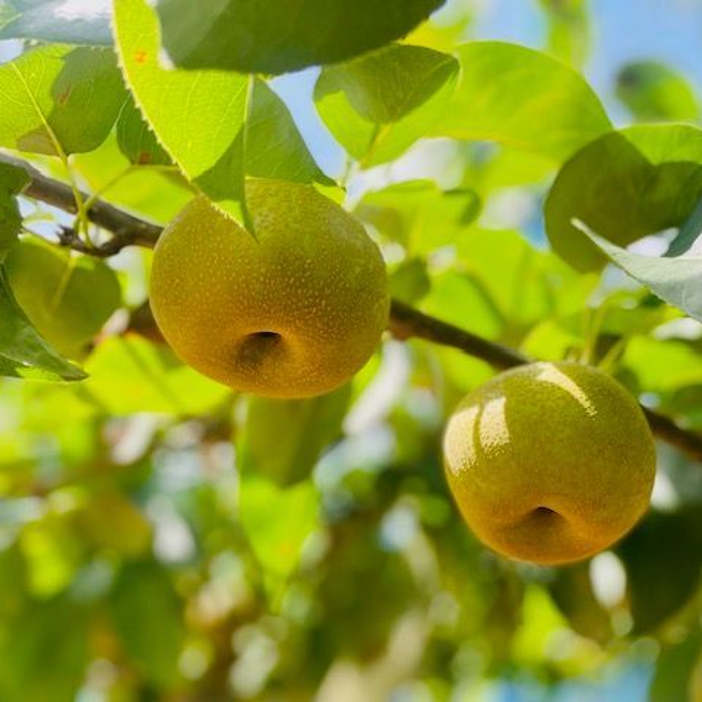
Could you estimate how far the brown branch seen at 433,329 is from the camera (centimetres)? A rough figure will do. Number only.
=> 63
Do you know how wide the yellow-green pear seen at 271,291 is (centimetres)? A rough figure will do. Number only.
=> 7
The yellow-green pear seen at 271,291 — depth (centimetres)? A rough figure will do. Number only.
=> 51
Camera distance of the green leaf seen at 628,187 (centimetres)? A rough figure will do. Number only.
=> 62
